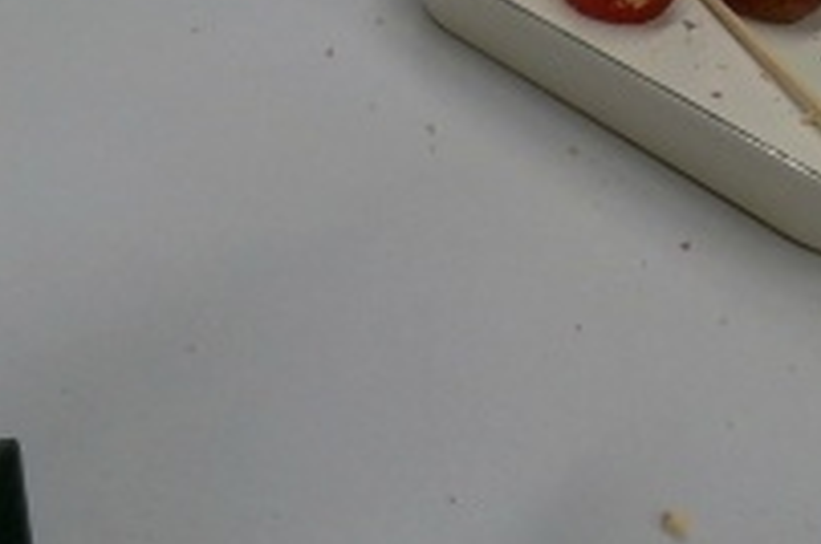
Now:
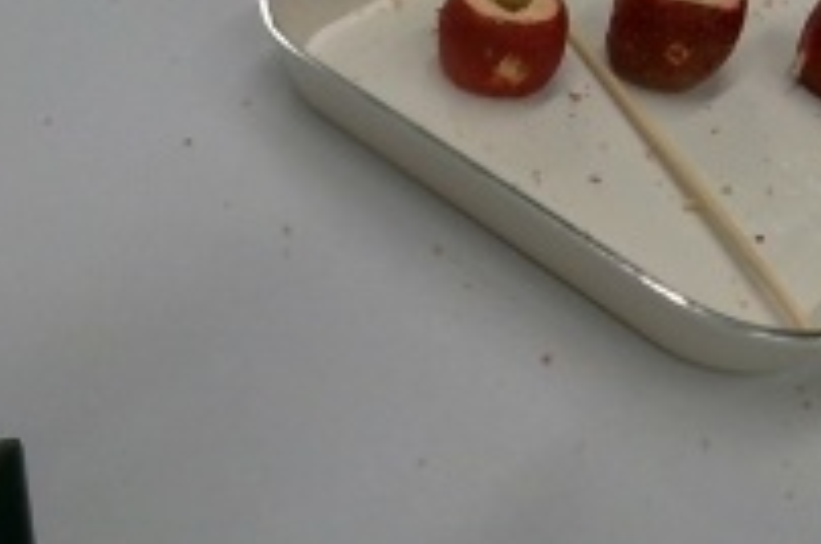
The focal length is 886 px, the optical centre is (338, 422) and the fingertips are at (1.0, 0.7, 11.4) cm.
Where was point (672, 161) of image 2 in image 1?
[787, 82]
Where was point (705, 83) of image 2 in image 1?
[812, 16]
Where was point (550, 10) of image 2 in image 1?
out of view
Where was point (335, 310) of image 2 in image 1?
[482, 198]
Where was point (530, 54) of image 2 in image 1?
out of view
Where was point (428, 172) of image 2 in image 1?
[567, 77]
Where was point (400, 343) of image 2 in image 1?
[546, 227]
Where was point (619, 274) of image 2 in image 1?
[758, 155]
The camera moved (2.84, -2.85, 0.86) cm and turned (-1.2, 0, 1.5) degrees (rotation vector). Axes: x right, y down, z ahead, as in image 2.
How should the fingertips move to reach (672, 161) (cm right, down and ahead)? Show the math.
Match in image 1: (787, 82)
Lens distortion: small
Corrected for the turn = (787, 82) rotated by (1.2, 0, -1.5) degrees = (781, 49)
Parallax in y = 49 - 161 = -112 px
Pixels from centre = 49 - 422 = -373 px
Depth = (focal length · move down - pixels from centre · move ahead) / parallax = (886 · (-2.85) - (-373) · 0.86) / (-112) = (-2525.1 - (-320.78)) / (-112) = -2204.32 / (-112) = 19.7 cm
Right of the camera = (x - centre x) · depth / focal length = (672 - 338) · 19.7 / 886 = 7.4 cm
Down from the camera = (y - centre y) · depth / focal length = (161 - 422) · 19.7 / 886 = -5.8 cm
From the fingertips = (right, down, depth) - fingertips = (7.4, -5.8, 19.7) - (1.0, 0.7, 11.4) = (6.4, -6.5, 8.3) cm
Between the fingers? no
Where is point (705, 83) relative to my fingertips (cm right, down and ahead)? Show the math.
Match in image 1: (812, 16)
Lens distortion: small
Corrected for the turn = (812, 16) rotated by (1.2, 0, -1.5) degrees = (806, -19)
Parallax in y = -19 - 83 = -102 px
Pixels from centre = -19 - 422 = -441 px
Depth = (focal length · move down - pixels from centre · move ahead) / parallax = (886 · (-2.85) - (-441) · 0.86) / (-102) = (-2525.1 - (-379.26)) / (-102) = -2145.84 / (-102) = 21.0 cm
Right of the camera = (x - centre x) · depth / focal length = (705 - 338) · 21.0 / 886 = 8.7 cm
Down from the camera = (y - centre y) · depth / focal length = (83 - 422) · 21.0 / 886 = -8.0 cm
From the fingertips = (right, down, depth) - fingertips = (8.7, -8.0, 21.0) - (1.0, 0.7, 11.4) = (7.7, -8.7, 9.6) cm
Between the fingers? no
